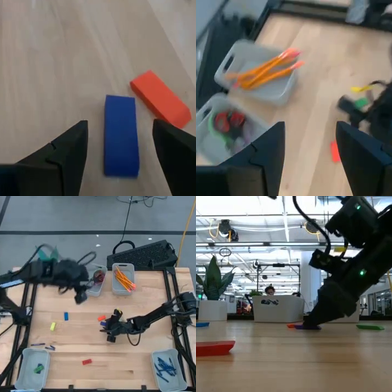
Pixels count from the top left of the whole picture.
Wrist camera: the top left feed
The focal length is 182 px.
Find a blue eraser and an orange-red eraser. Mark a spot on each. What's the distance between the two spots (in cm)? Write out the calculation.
Blue eraser: pixel (121, 134), depth ≈ 11.1 cm
Orange-red eraser: pixel (160, 103), depth ≈ 12.5 cm
Difference across the image ≈ 3.4 cm
Depth difference = 12.5 - 11.1 = 1.4 cm
Straight-line distance = √(difference across the image² + depth difference²) = √(3.4² + 1.4²) = 3.7 cm
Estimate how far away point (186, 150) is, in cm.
7.0
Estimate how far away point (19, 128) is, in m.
0.108
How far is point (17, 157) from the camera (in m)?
0.101
